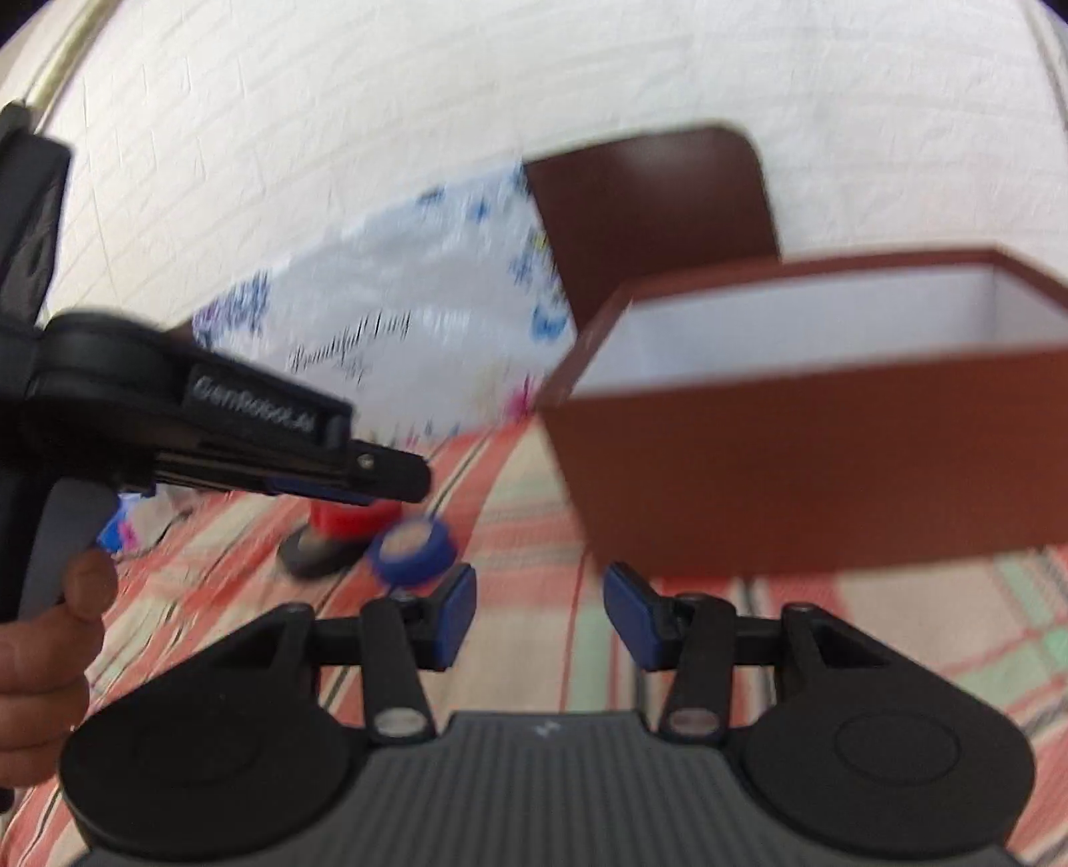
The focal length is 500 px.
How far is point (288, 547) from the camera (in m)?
0.32
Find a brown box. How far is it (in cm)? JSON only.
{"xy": [858, 411], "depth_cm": 13.6}
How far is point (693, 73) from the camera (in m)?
0.33
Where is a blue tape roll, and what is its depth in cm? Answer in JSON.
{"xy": [413, 552], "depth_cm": 27.0}
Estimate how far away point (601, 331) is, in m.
0.25
